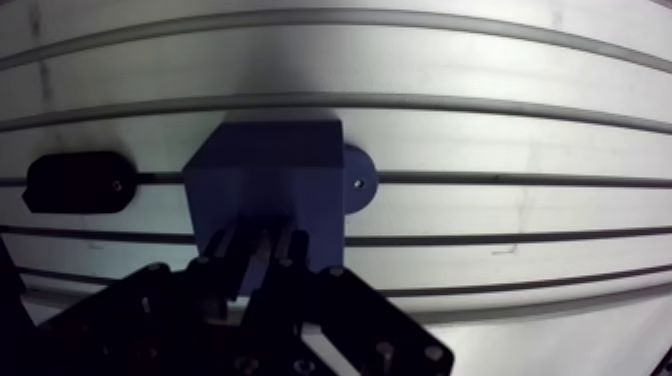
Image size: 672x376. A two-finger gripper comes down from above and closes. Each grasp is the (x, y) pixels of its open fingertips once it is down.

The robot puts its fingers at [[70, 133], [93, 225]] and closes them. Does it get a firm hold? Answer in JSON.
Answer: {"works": true}

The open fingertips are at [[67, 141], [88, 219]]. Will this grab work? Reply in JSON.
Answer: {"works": true}

